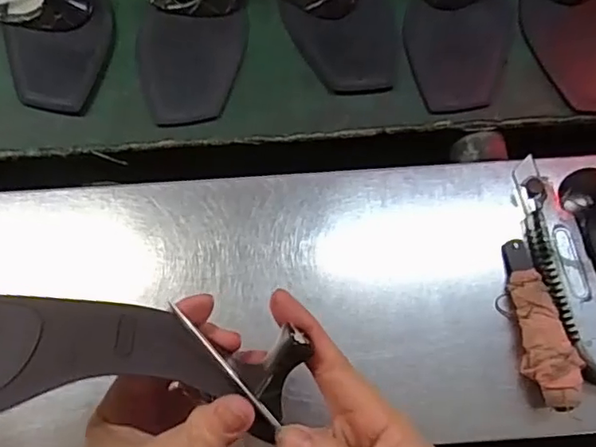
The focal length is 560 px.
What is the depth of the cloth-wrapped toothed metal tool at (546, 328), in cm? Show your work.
Opposite edges: (502, 246), (579, 404)
True size across the view ~ 11.7 cm
Apparent size = sqrt((579 - 502)**2 + (404 - 246)**2) = 176 px
Depth = focal length * true size / apparent size = 560 * 11.7 / 176 = 37.2 cm
